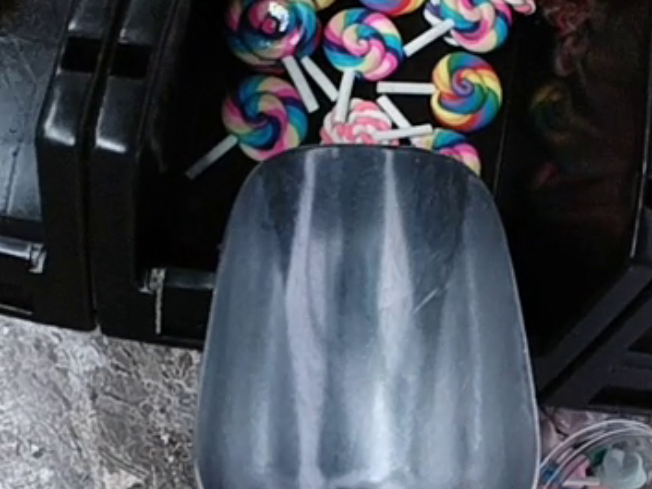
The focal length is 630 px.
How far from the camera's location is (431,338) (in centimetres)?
11.0

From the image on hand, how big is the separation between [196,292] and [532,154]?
106 mm

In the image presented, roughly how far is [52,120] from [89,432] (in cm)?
15.7

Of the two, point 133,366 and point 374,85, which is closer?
point 374,85

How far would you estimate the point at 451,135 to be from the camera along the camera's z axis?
7.74 inches

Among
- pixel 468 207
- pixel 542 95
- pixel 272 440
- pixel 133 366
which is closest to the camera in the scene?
pixel 272 440

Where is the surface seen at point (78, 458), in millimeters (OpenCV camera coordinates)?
(-98, 81, 225)

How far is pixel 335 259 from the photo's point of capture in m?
0.12

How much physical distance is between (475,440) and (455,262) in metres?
0.03

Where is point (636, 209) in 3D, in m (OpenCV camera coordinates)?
(0.068, -0.009, 0.127)

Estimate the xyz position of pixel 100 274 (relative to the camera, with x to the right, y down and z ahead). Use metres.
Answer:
(-0.051, 0.006, 0.137)

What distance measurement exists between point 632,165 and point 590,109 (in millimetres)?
28

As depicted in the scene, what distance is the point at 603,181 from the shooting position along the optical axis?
0.14 m

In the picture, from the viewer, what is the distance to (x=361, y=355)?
0.11 m

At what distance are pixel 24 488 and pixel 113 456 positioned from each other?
0.04 meters

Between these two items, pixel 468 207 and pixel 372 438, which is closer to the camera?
pixel 372 438

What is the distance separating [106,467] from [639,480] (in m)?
0.24

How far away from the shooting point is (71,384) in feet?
0.73

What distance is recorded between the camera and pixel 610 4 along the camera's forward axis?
0.15 metres

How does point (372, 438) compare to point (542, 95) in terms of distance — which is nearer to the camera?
point (372, 438)

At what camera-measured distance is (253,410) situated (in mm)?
102

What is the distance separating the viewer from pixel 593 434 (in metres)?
0.26

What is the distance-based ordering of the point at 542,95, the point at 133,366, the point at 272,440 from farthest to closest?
the point at 133,366 > the point at 542,95 > the point at 272,440
